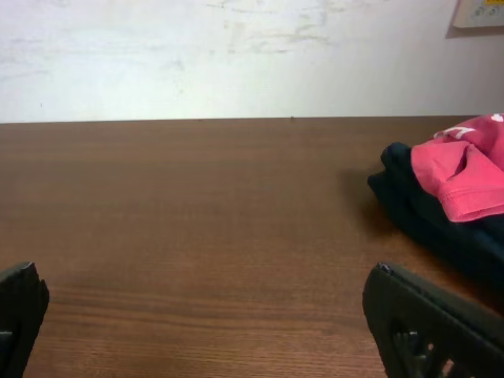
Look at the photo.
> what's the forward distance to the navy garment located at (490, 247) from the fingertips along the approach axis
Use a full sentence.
The axial distance from the jaws to the navy garment is 15.2 cm.
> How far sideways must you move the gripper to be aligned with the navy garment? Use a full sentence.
Taken left-right from the claw, the navy garment is located 22.5 cm right.
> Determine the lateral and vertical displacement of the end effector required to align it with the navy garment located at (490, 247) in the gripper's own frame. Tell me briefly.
You'd move 22.5 cm right and 8.2 cm down.
